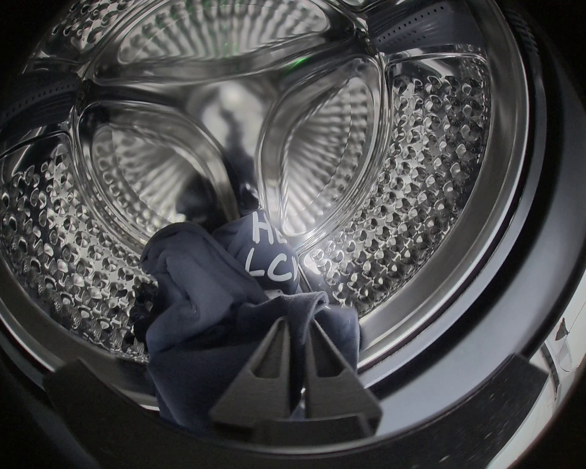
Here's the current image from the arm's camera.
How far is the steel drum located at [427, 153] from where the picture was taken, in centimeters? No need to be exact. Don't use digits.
seventeen centimetres
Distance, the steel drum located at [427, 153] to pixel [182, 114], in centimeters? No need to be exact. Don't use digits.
thirty-two centimetres
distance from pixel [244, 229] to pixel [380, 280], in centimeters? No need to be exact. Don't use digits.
twenty centimetres
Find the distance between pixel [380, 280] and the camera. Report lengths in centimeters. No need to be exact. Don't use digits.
twenty-one centimetres
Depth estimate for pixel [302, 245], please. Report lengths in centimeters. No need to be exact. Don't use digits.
thirty-one centimetres
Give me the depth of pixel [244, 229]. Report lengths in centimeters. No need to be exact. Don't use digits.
seventeen centimetres
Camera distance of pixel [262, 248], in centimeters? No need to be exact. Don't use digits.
eighteen centimetres
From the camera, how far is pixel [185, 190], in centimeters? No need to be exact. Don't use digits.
nineteen centimetres
